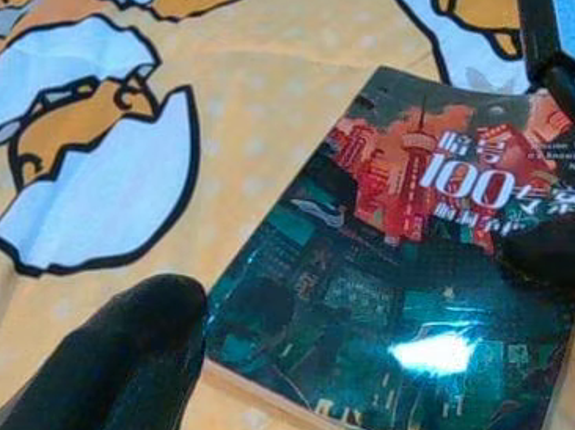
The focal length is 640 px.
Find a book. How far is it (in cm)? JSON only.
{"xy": [368, 308], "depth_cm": 26.0}
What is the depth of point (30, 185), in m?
0.34
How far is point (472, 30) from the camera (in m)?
0.38
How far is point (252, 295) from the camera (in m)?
0.27
